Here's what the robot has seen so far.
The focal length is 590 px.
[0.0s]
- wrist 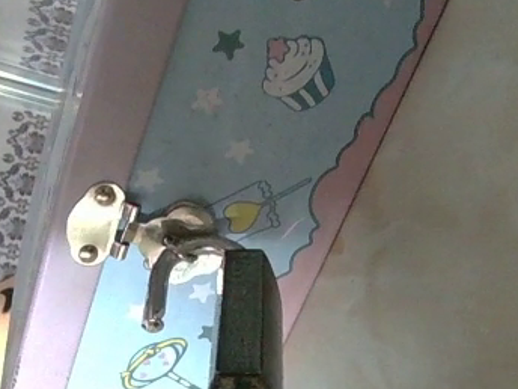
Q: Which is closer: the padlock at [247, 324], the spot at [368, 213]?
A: That's the padlock at [247, 324].
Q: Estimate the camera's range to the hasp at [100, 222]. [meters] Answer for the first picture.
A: Close to 0.145 m.
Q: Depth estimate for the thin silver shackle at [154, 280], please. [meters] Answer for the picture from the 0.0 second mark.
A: Its depth is about 0.146 m.
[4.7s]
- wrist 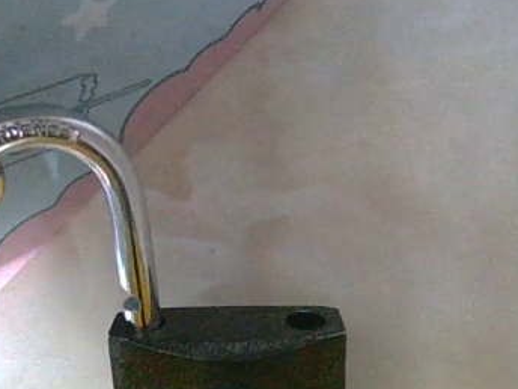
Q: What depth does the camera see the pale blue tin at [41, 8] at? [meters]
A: It's 0.067 m away.
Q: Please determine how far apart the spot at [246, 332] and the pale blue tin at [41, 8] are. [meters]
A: Estimated: 0.048 m.
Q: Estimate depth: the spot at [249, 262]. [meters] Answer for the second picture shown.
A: I'd say 0.100 m.
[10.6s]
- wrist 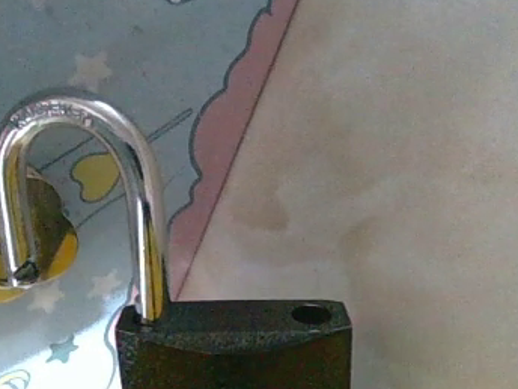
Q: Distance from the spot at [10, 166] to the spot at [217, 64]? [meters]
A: Approximately 0.040 m.
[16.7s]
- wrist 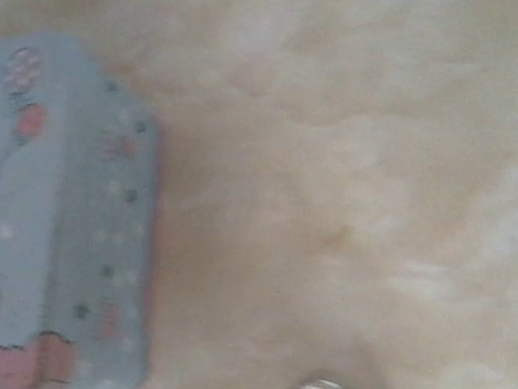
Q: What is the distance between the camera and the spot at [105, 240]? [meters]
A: It's 0.213 m away.
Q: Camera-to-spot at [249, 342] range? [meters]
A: I'd say 0.231 m.
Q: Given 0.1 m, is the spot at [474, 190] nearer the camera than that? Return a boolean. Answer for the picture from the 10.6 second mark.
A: true
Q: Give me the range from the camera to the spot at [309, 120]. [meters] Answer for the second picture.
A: Roughly 0.101 m from the viewpoint.
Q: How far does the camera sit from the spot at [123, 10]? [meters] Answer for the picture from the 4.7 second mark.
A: 0.077 m, roughly.
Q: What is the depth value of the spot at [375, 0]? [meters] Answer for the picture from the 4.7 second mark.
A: Somewhere near 0.100 m.
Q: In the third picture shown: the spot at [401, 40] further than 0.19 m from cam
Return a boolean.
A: false
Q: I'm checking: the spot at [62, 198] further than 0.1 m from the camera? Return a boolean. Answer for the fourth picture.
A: true
